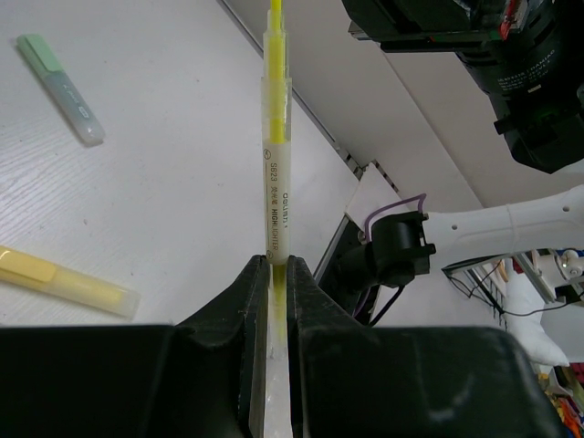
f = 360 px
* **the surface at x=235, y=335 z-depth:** 6.8 cm
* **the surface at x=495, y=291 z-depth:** 97.2 cm
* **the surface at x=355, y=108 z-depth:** 70.8 cm
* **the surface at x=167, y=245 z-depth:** 37.7 cm
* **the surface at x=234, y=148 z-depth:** 50.0 cm
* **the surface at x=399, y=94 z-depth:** 66.7 cm
